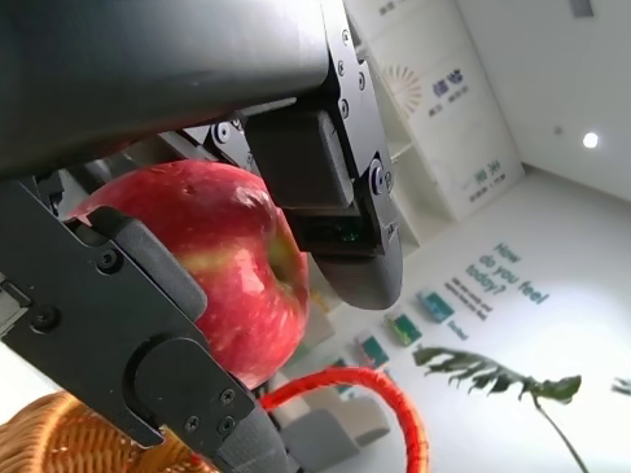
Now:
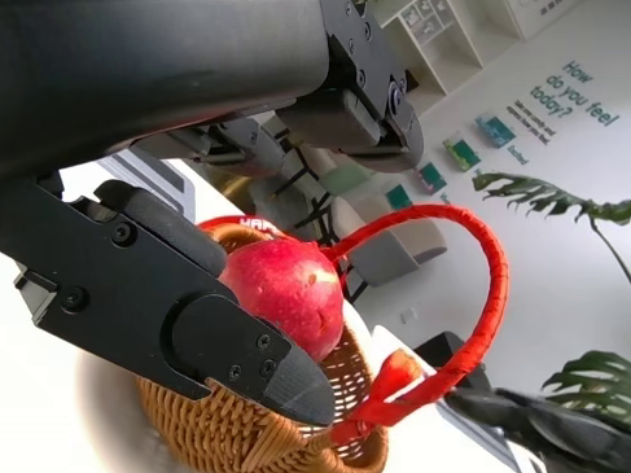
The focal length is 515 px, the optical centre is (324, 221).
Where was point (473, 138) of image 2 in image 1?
[414, 312]
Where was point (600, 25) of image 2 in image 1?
[523, 213]
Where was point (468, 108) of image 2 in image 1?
[408, 283]
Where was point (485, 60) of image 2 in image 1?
[422, 239]
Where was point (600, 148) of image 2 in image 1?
[535, 325]
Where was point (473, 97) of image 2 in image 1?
[412, 273]
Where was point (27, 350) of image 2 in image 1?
out of view
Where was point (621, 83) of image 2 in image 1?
[547, 265]
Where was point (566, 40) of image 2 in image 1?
[494, 225]
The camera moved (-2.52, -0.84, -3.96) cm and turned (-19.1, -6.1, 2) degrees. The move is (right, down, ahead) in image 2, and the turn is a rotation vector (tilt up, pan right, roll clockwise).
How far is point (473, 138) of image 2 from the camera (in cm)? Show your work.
Same point in image 1: (414, 312)
Lens distortion: small
With the camera's turn undone = (414, 312) rotated by (19.1, 6.1, -2) degrees = (472, 134)
Parallax in y = 134 - 138 = -4 px, too small to triangulate
Depth ≈ 361.4 cm
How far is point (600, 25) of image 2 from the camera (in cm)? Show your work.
Same point in image 1: (523, 213)
Lens distortion: small
With the camera's turn undone = (523, 213) rotated by (19.1, 6.1, -2) degrees = (602, 19)
Parallax in y = 19 - 25 = -6 px, too small to triangulate
Depth ≈ 343.7 cm
